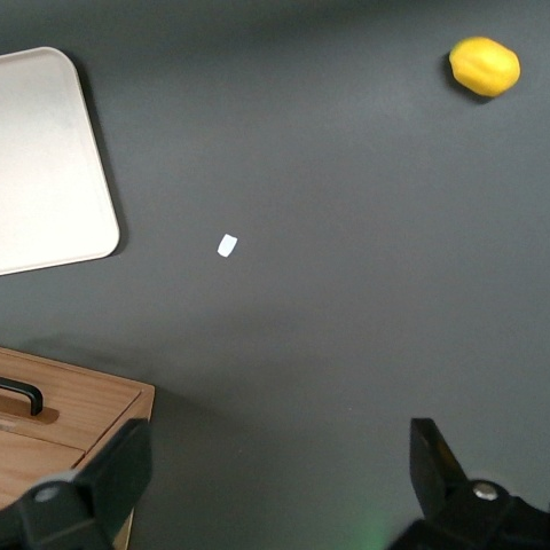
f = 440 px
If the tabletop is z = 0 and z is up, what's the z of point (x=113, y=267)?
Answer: 0.0 cm
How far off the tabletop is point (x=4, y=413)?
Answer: 13.4 cm
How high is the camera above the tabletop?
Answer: 57.5 cm
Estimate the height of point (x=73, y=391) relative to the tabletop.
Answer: 5.7 cm
